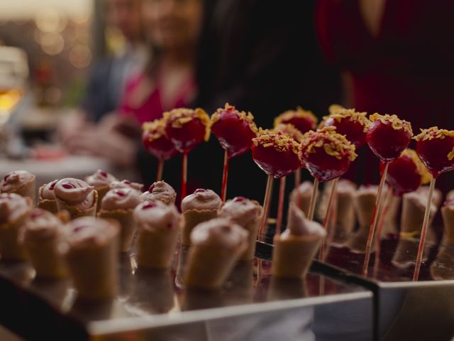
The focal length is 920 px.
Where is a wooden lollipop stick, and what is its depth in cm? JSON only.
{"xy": [374, 220], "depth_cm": 76.3}
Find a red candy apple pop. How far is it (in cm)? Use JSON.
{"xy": [386, 150], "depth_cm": 71.9}
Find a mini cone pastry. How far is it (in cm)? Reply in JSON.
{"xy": [92, 256], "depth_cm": 58.7}
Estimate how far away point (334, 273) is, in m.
0.68
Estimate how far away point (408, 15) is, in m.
1.04
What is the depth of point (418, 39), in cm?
105.8
